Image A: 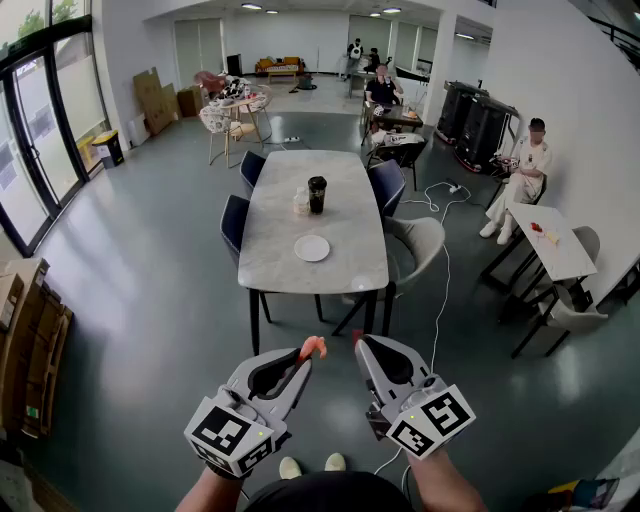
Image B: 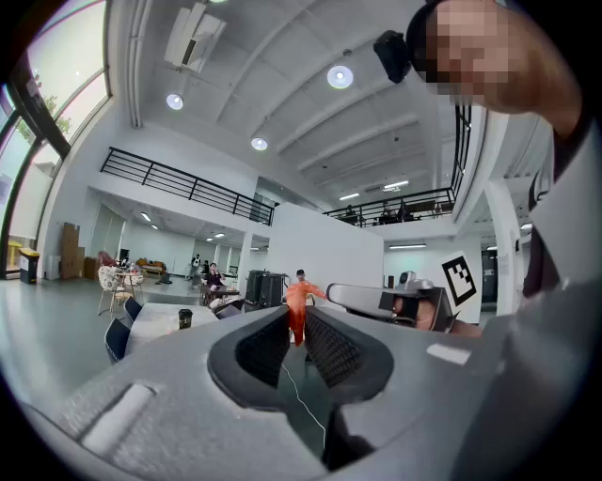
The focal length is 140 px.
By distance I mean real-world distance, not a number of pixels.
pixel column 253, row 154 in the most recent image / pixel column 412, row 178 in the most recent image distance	7.87 m.
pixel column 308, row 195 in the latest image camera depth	7.52 m.
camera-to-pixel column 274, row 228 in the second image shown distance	5.35 m.
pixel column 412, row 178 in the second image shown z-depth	5.95 m.
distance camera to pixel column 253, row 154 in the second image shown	5.34 m.
